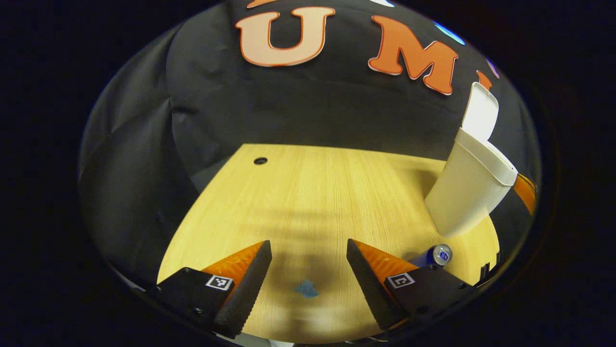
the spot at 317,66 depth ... 39.2 centimeters
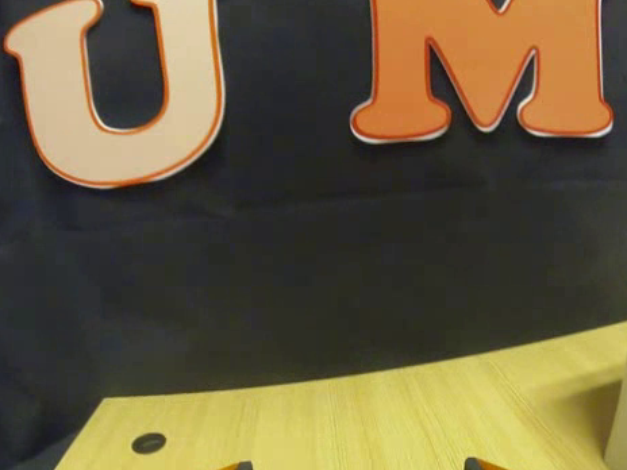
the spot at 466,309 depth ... 66.2 centimeters
